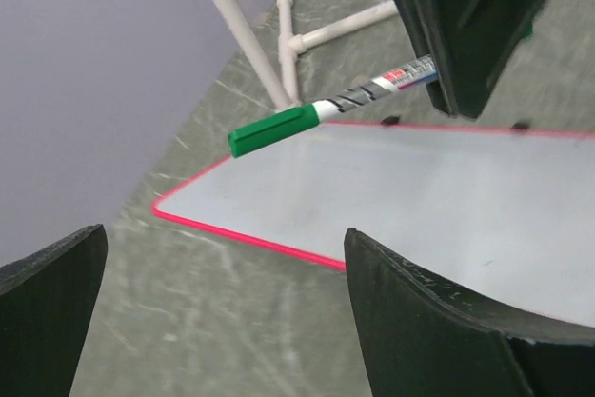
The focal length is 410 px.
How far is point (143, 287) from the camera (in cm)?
64.9
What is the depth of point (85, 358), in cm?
62.8
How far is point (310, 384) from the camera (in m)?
0.451
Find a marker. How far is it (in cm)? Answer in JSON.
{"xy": [291, 121], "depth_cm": 17.9}
